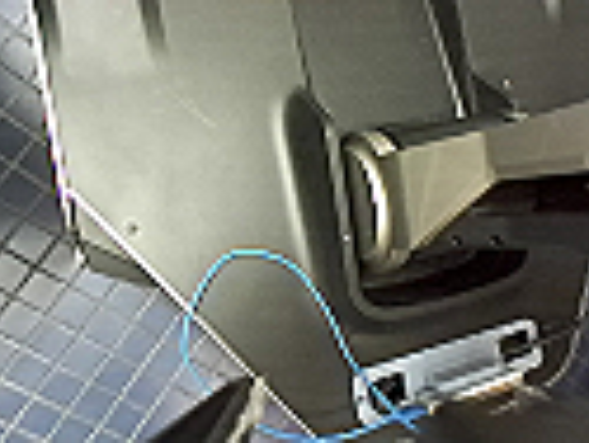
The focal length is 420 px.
What's farther from the viewpoint: the point at (219, 256) or the point at (25, 360)? Return JSON.
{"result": "point at (25, 360)"}
Let me know the depth of the point at (115, 247). Report lengths in mm. Return JSON.
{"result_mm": 361}
quick q: the point at (209, 129) farther from cam than the point at (351, 73)? Return JSON.
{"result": false}
Camera distance of the point at (153, 96) (mm)? Return JSON.
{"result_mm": 366}
Based on this photo, what's the distance between the point at (209, 129) and the point at (25, 360) (mm)? Return JSON.
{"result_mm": 465}
What is the distance between the camera and the point at (412, 384) (mm)? Return JSON.
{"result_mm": 402}
Not the pixel distance, the real one: how far is the point at (412, 384) from the point at (115, 247) (mm)? Return JSON.
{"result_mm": 301}
What is the true 3D distance from the point at (219, 256) to the point at (351, 73) (mm)? Return JSON.
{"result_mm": 240}
